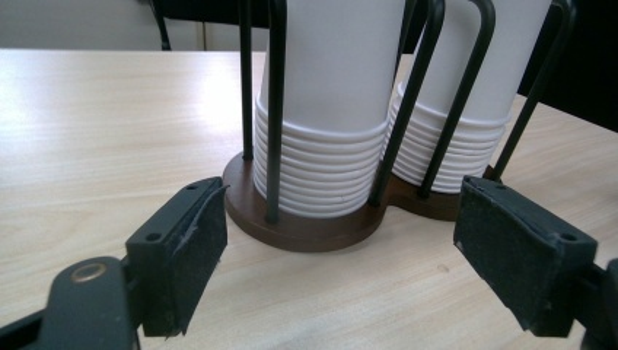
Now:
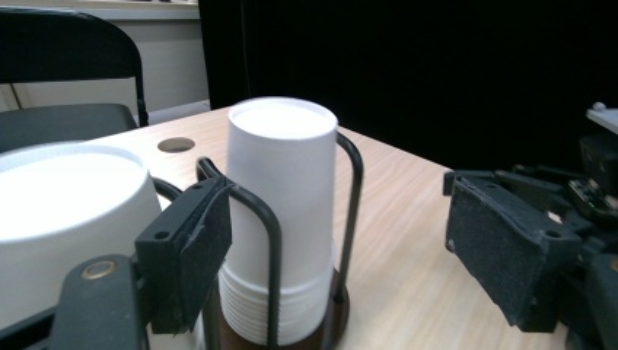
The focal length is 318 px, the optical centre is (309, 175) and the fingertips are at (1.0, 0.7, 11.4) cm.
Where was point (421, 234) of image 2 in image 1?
[593, 176]
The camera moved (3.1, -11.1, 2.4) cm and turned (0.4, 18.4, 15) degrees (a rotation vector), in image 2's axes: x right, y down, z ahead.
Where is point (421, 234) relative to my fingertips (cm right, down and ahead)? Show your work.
Match in image 1: (593, 176)
Lens distortion: small
Without the rotation = (593, 176) rotated by (-0.4, -18.4, -15) degrees = (440, 130)
Parallax in y = 130 - 234 = -104 px
Pixels from centre = 130 - 175 = -45 px
Depth = (focal length × move down - pixels from centre × move ahead) / parallax = (318 × (-11.1) - (-45) × 2.4) / (-104) = (-3529.8 - (-108)) / (-104) = -3421.8 / (-104) = 32.9 cm
Right of the camera = (x - centre x) × depth / focal length = (421 - 309) × 32.9 / 318 = 11.6 cm
Down from the camera = (y - centre y) × depth / focal length = (234 - 175) × 32.9 / 318 = 6.1 cm
Offset = (right, down, depth) - fingertips = (11.6, 6.1, 32.9) - (1.0, 0.7, 11.4) = (10.6, 5.4, 21.5) cm
Between the fingers? no
